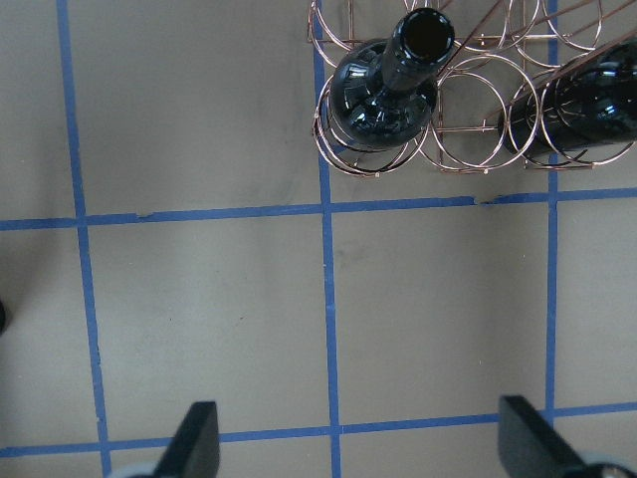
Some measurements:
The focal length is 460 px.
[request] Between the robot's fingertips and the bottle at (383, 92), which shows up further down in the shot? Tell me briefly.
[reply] In the shot, the robot's fingertips appear further down.
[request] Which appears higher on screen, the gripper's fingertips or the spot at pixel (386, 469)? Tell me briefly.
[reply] The gripper's fingertips are higher in the photo.
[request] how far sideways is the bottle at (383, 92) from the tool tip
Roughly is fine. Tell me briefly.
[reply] For the bottle at (383, 92): 25 mm right.
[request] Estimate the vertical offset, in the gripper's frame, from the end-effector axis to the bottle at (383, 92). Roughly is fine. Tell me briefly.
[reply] Just 134 mm up.
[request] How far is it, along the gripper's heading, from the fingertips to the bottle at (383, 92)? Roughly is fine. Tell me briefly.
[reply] Something like 125 mm.
